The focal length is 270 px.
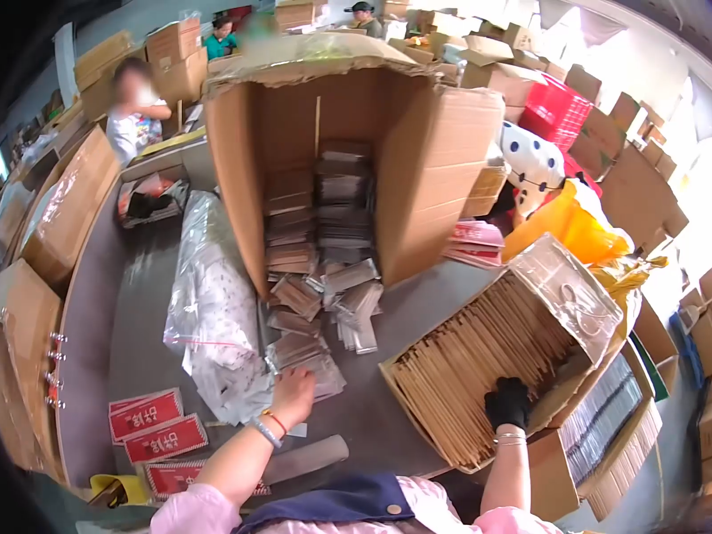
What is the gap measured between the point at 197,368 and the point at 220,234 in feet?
0.94

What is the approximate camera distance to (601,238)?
0.54m

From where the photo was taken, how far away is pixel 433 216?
472mm

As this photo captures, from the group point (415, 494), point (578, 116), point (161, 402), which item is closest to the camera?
point (415, 494)

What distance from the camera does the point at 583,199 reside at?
51.8 centimetres

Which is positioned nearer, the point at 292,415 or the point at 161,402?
the point at 292,415

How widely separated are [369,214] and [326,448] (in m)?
0.55

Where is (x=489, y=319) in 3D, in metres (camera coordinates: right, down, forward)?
(0.306, 0.122, 0.571)

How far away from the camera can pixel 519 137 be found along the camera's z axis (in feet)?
3.46

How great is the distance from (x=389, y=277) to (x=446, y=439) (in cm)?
36.7

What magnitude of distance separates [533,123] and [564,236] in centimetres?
157.1

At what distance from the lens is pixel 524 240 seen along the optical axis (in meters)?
0.80

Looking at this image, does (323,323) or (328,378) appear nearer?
(328,378)

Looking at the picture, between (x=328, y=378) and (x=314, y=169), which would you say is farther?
(x=314, y=169)

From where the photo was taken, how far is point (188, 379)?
47.8cm

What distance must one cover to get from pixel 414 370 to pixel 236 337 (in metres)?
0.35

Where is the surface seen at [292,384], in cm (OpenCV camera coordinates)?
(-11.9, 20.8, 44.8)

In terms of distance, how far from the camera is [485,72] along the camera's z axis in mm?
1318

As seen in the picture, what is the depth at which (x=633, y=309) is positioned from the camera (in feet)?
1.63

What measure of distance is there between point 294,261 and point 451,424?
49.9 cm

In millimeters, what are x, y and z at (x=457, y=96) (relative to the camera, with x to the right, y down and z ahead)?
(123, -221, 283)

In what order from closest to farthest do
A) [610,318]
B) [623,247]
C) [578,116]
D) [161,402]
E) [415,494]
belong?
1. [415,494]
2. [610,318]
3. [161,402]
4. [623,247]
5. [578,116]

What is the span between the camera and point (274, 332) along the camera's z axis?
587 millimetres
